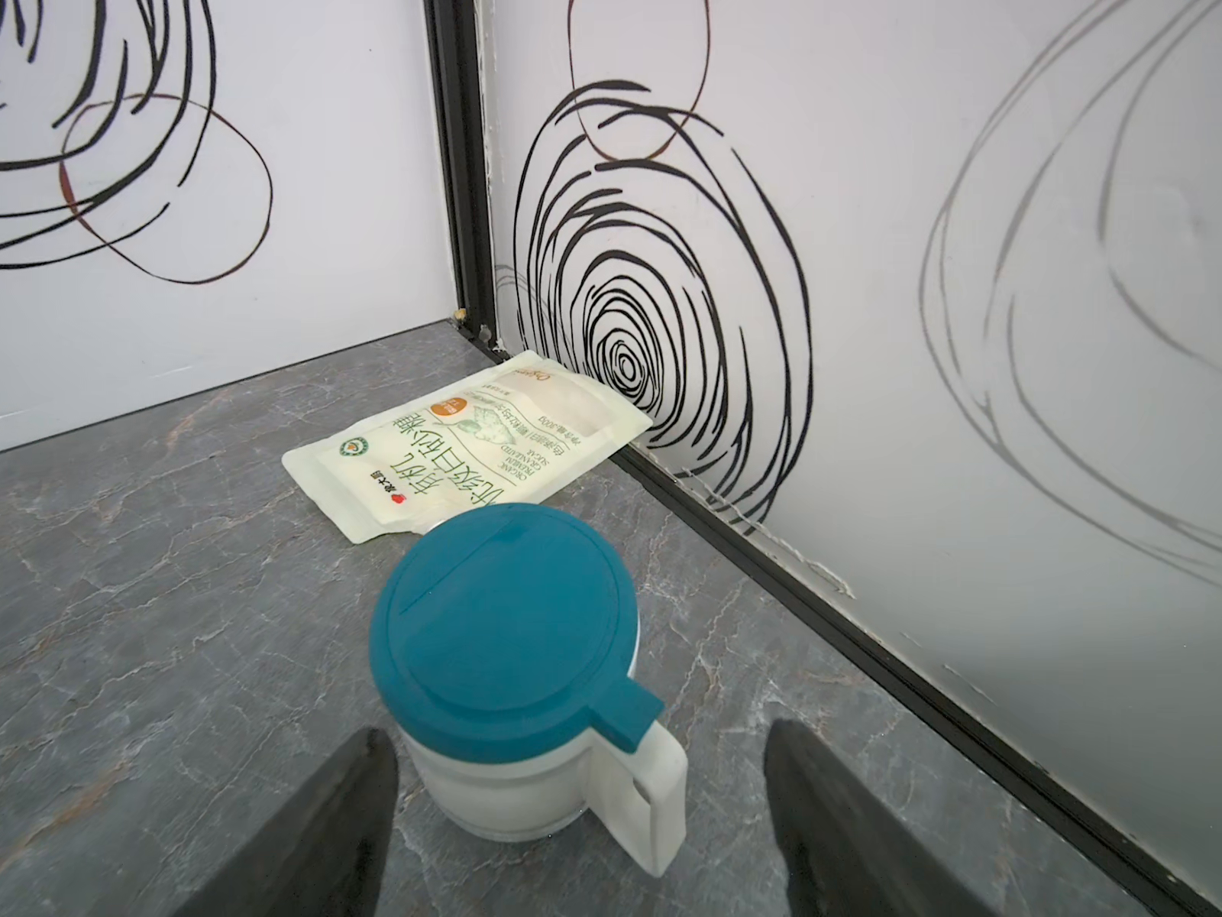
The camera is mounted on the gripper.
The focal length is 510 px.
Query: To pick up the teal lid, how wide is it across? (Unit: m)
Result: about 0.081 m
Query: Tell me the distance from the camera to the teal lid. (Unit: m)
Result: about 0.156 m
